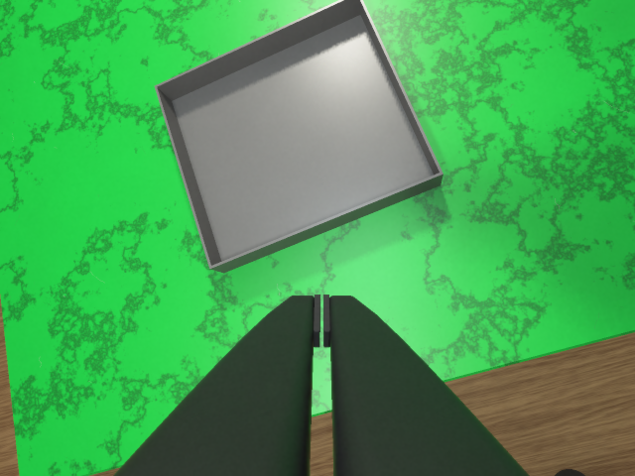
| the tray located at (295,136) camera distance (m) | 0.433 |
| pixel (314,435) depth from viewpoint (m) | 1.138 |
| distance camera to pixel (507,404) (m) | 1.068 |
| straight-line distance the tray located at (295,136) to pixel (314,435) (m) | 0.921 |
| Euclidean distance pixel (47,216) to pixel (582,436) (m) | 1.141 |
